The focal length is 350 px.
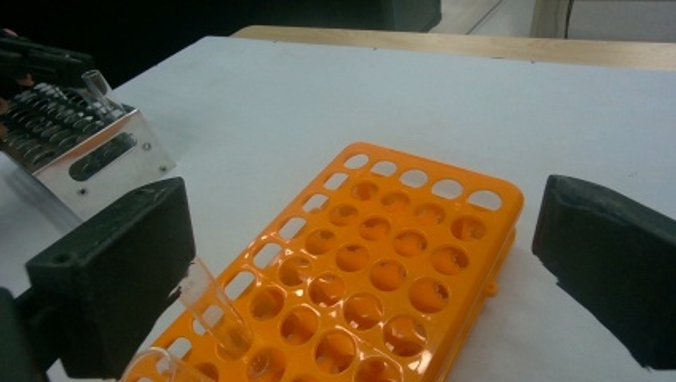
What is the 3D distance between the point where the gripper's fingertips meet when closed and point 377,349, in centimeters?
7.3

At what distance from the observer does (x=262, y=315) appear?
0.590 ft

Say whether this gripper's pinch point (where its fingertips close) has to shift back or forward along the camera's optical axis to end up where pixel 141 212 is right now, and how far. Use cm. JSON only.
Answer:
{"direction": "back", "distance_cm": 4.4}

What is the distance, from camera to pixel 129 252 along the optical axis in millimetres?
64

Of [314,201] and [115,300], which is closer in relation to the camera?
[115,300]

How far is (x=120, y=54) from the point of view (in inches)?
34.46

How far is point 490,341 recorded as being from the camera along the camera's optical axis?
0.189 metres

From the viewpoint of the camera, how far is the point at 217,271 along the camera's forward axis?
0.263m

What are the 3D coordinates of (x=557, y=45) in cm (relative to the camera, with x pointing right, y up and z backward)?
(27.3, 18.1, -42.8)

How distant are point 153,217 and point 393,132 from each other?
11.39 inches

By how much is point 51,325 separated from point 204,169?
32.5cm

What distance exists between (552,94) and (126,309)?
0.375 m

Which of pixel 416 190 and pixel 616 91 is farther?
pixel 616 91

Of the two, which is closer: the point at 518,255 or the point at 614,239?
the point at 614,239

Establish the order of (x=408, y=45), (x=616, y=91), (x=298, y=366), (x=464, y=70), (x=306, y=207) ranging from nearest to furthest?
(x=298, y=366), (x=306, y=207), (x=616, y=91), (x=464, y=70), (x=408, y=45)

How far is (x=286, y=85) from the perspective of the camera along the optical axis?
1.520 feet

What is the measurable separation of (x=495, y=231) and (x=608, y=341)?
81 millimetres

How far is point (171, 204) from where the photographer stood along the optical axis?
0.251 ft

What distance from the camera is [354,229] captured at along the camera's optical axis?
19.9cm

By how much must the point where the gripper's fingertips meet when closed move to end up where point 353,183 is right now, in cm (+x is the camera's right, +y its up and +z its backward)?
(0.1, 1.1, -11.4)

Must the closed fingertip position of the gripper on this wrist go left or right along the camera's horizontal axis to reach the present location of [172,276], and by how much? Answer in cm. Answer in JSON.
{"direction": "left", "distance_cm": 4.5}

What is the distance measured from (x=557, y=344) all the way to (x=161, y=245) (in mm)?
199

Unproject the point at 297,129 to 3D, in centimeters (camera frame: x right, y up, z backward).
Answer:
(-4.4, 6.7, -38.0)

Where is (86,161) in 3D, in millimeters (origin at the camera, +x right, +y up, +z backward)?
(-225, 26, -309)

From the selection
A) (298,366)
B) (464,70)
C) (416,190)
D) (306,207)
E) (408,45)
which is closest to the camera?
(298,366)

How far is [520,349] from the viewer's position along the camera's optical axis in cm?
18.3

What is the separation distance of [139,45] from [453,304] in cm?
103.4
